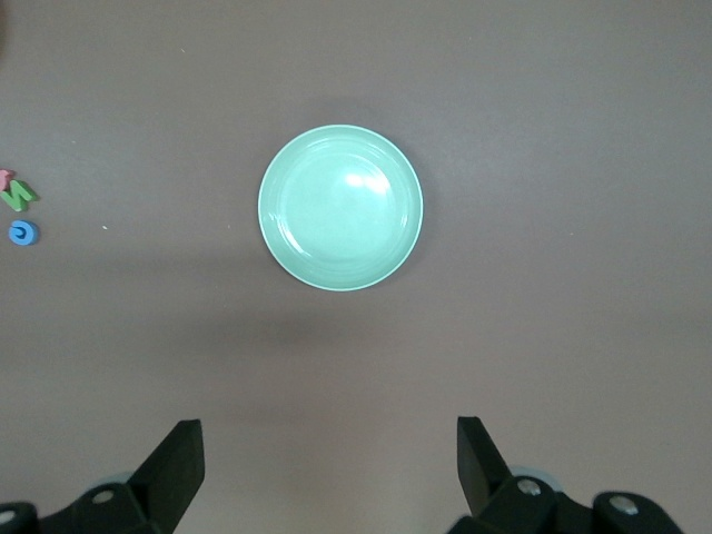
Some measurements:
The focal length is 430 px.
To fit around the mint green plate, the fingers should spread 20.0 cm.
